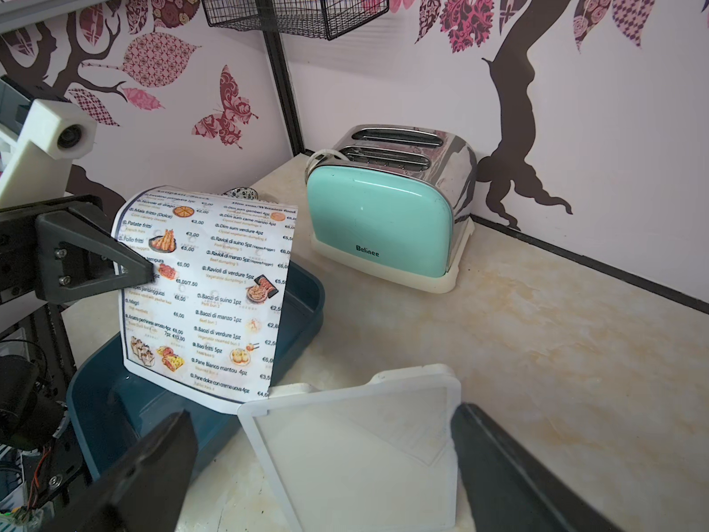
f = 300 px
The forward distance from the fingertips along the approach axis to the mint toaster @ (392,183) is 35.3 cm.
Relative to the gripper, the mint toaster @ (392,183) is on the right.
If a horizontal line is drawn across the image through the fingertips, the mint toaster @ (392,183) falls above it.
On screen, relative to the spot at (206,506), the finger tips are higher.
